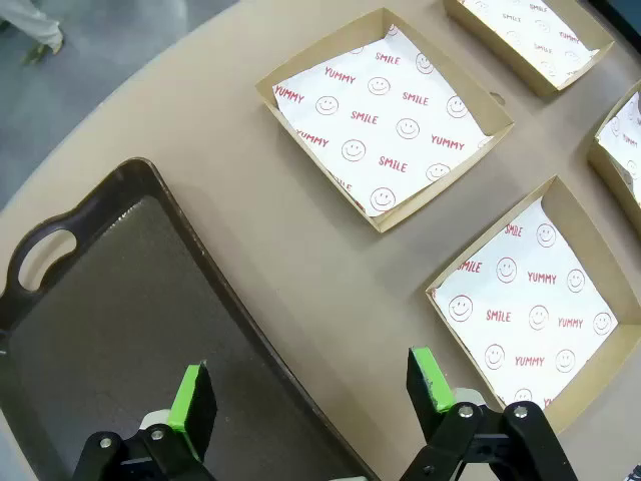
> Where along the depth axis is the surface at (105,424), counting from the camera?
244 millimetres.
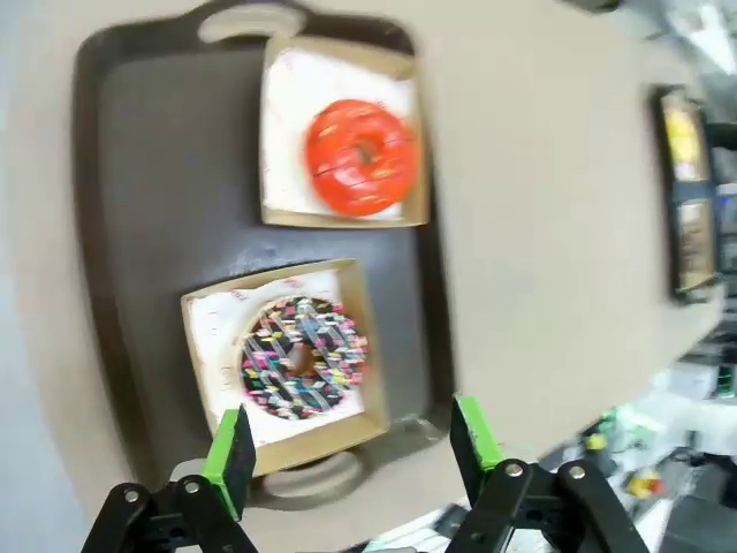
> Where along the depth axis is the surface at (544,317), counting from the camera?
456 millimetres.
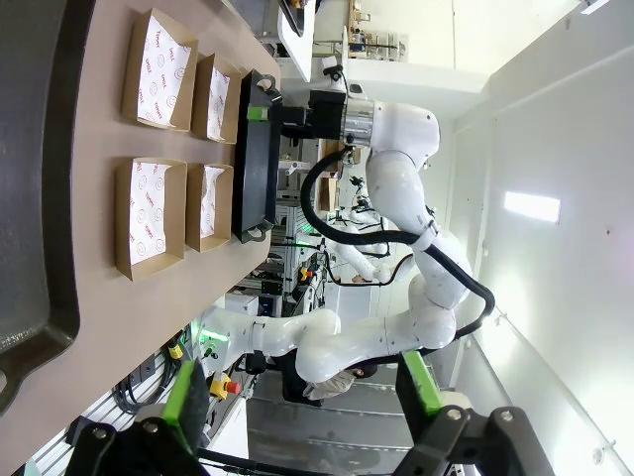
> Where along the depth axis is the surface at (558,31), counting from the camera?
2216 millimetres.
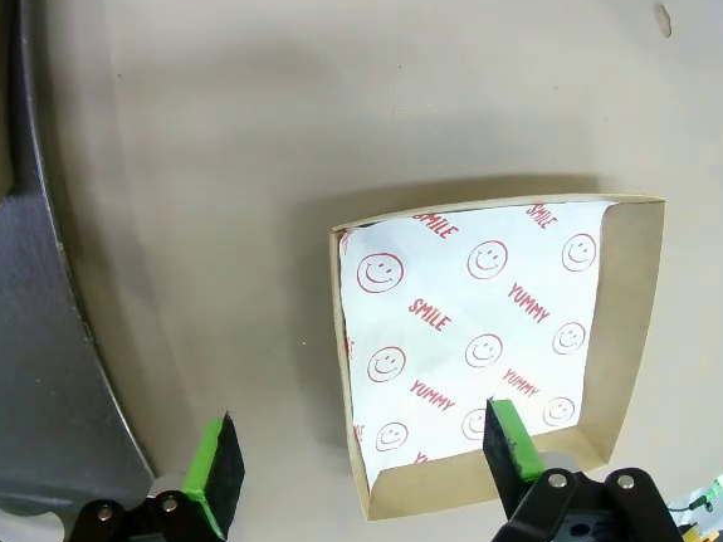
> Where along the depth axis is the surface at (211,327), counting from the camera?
184 millimetres.
